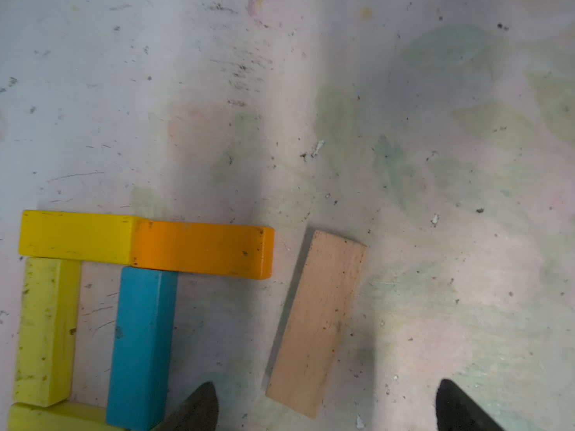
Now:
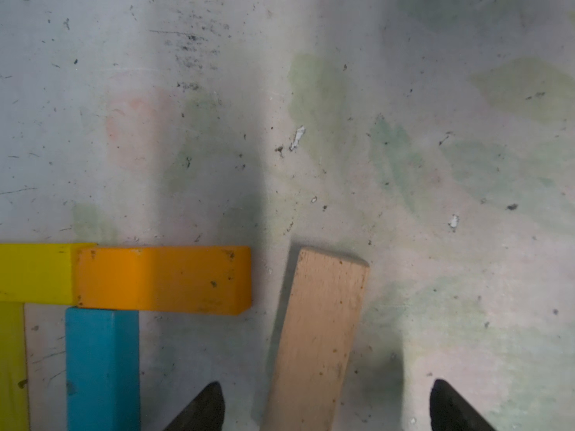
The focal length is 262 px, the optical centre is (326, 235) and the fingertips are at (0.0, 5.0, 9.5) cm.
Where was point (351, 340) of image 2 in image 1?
[349, 304]
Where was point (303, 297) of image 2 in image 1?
[315, 267]
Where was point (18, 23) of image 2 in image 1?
[107, 47]
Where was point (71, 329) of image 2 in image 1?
[125, 284]
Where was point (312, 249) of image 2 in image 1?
[324, 231]
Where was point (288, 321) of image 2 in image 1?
[301, 286]
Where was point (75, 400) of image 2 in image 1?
[121, 342]
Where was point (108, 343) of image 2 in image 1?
[154, 297]
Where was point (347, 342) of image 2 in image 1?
[346, 304]
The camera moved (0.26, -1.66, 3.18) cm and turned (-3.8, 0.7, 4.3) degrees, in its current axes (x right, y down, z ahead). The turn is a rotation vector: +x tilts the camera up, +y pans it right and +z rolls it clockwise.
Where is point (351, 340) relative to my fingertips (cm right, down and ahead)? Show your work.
Same point in image 1: (349, 304)
Lens distortion: small
Corrected for the turn = (349, 304) rotated by (3.8, -0.7, -4.3) degrees = (350, 284)
Shift in y = 284 - 340 = -56 px
Pixels from centre = 284 - 235 = 49 px
Depth = (focal length * move down - pixels from centre * move ahead) / shift = (262 * (-1.66) - 49 * 3.18) / (-56) = (-434.92 - 155.82) / (-56) = -590.74 / (-56) = 10.5 cm
Right of the camera ≈ 1.0 cm
Down from the camera ≈ 4.0 cm
Offset = (right, down, depth) - fingertips = (1.0, 4.0, 10.5) - (0.0, 5.0, 9.5) = (1.0, -1.0, 1.0) cm
Between the fingers? maybe
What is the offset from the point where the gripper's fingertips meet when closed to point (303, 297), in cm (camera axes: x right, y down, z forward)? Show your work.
Same point in image 1: (315, 267)
Lens distortion: small
Corrected for the turn = (315, 267) rotated by (3.8, -0.7, -4.3) degrees = (314, 250)
Shift in y = 250 - 297 = -47 px
Pixels from centre = 250 - 235 = 15 px
Depth = (focal length * move down - pixels from centre * move ahead) / shift = (262 * (-1.66) - 15 * 3.18) / (-47) = (-434.92 - 47.7) / (-47) = -482.62 / (-47) = 10.3 cm
Right of the camera = (x - centre x) * depth / focal length = (303 - 326) * 10.3 / 262 = -0.9 cm
Down from the camera = (y - centre y) * depth / focal length = (297 - 235) * 10.3 / 262 = 2.4 cm
Offset = (right, down, depth) - fingertips = (-0.9, 2.4, 10.3) - (0.0, 5.0, 9.5) = (-0.9, -2.6, 0.8) cm
Between the fingers? no
